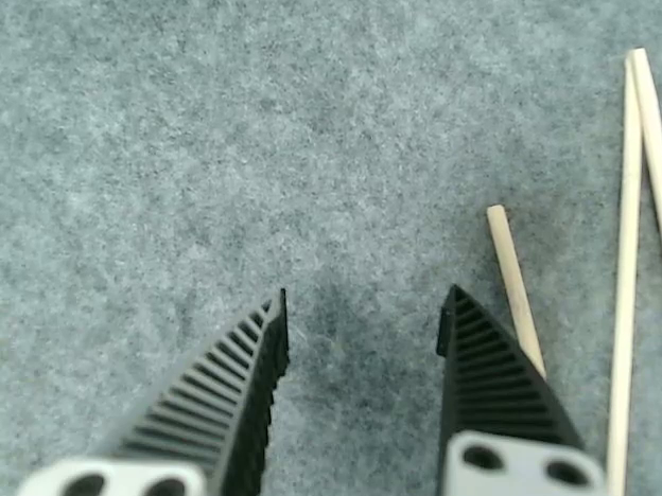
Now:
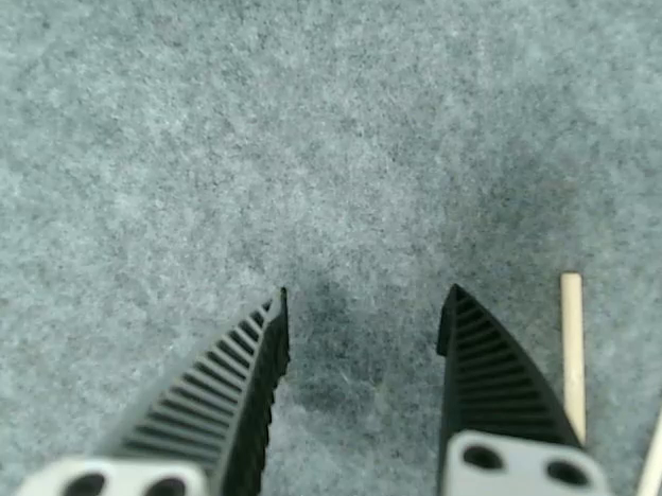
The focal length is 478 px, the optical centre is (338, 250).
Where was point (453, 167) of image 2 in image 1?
[369, 130]
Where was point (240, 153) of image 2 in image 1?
[175, 142]
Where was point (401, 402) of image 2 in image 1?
[359, 350]
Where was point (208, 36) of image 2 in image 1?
[134, 49]
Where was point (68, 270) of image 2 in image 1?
[31, 268]
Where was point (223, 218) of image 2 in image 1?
[167, 202]
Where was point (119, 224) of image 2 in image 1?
[73, 219]
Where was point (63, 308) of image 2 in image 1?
[29, 304]
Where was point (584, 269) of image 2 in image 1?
[506, 204]
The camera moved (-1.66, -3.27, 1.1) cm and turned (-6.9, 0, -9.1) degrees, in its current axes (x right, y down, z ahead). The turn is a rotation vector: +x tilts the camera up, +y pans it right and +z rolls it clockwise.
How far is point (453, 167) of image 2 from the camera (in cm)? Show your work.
Same point in image 1: (369, 130)
Lens distortion: small
Without the rotation = (369, 130) rotated by (6.9, 0, 9.1) degrees = (394, 74)
Disparity in y = 74 − 167 = -93 px
Pixels from centre = 74 − 250 = -176 px
Depth = (focal length × move down − pixels from centre × move ahead) / disparity = (478 × (-3.27) − (-176) × 1.1) / (-93) = (-1563.06 − (-193.6)) / (-93) = -1369.46 / (-93) = 14.7 cm
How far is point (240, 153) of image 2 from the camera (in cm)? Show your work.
Same point in image 1: (175, 142)
Lens distortion: small
Without the rotation = (175, 142) rotated by (6.9, 0, 9.1) degrees = (193, 54)
Disparity in y = 54 − 153 = -99 px
Pixels from centre = 54 − 250 = -196 px
Depth = (focal length × move down − pixels from centre × move ahead) / disparity = (478 × (-3.27) − (-196) × 1.1) / (-99) = (-1563.06 − (-215.6)) / (-99) = -1347.46 / (-99) = 13.6 cm
